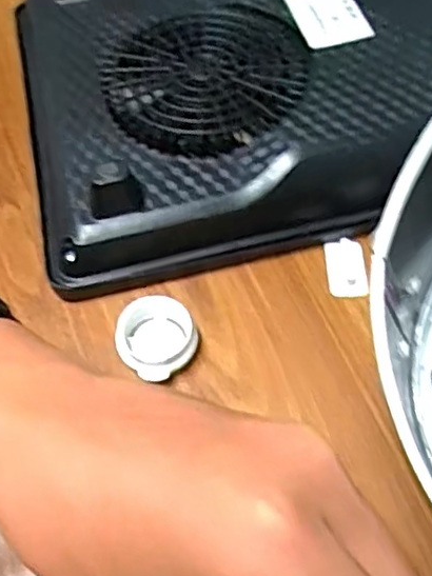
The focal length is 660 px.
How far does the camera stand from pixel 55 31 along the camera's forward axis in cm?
48.3

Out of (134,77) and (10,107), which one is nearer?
(134,77)

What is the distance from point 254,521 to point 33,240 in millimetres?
312

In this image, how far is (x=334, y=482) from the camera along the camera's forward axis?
0.16m

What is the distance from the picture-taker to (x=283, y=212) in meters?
0.38

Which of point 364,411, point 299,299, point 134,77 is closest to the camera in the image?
point 364,411

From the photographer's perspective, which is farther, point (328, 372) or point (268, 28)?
point (268, 28)

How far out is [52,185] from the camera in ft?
1.37

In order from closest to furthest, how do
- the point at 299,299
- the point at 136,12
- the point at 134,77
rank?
1. the point at 299,299
2. the point at 134,77
3. the point at 136,12

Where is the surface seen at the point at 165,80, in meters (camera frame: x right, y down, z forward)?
(-0.031, -0.127, 0.413)

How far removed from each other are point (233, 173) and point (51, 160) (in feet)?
0.40

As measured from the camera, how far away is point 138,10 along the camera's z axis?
1.545 ft

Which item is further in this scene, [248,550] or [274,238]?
[274,238]

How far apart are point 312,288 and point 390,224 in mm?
194

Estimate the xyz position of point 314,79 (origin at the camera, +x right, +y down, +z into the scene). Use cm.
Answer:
(5.8, -12.3, 40.0)

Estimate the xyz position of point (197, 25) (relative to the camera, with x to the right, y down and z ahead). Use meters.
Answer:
(-0.012, -0.171, 0.443)

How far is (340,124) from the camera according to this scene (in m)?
0.39

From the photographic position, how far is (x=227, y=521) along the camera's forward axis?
14.4cm

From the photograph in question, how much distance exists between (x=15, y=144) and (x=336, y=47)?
0.723 feet

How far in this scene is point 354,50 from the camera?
41.8 cm

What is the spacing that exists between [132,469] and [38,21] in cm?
42.8

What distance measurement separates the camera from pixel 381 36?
1.392 feet

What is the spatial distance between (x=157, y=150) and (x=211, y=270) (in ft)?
0.25
